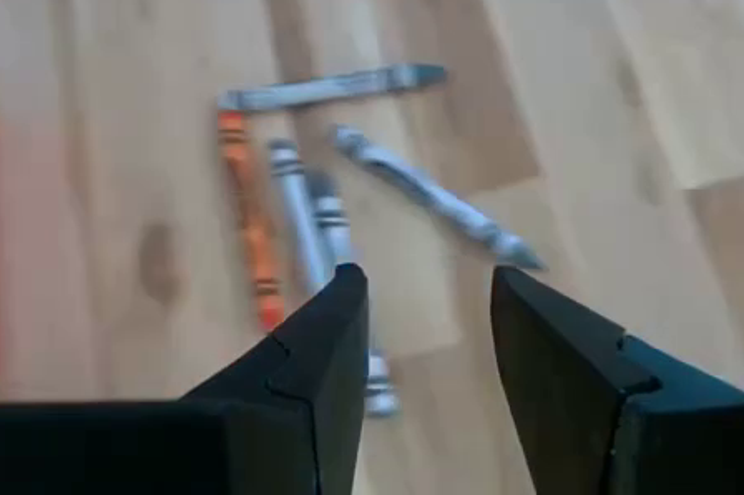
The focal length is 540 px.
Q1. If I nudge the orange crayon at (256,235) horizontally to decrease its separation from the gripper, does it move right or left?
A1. right

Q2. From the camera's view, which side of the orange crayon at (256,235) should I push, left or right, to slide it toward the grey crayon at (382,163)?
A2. left

